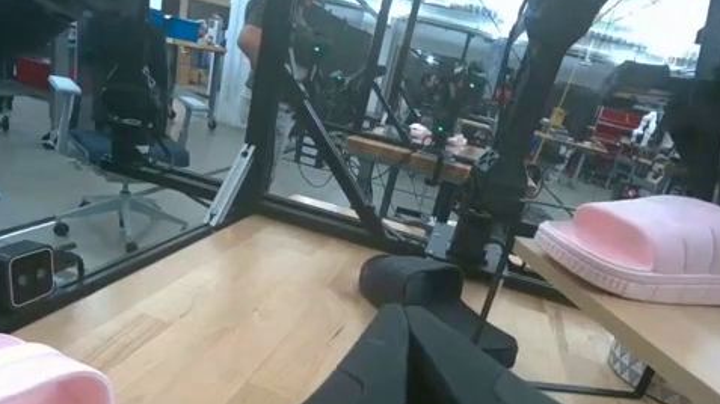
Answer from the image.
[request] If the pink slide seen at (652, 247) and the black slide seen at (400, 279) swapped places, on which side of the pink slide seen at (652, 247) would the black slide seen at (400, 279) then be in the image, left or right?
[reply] right
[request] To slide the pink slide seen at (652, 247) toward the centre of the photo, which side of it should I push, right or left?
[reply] right
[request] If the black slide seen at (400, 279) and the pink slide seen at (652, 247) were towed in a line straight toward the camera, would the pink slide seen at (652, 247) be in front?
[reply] yes
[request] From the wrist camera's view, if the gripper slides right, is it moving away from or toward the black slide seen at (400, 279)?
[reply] toward
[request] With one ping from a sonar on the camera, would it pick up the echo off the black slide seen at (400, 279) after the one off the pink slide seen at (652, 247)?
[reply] yes
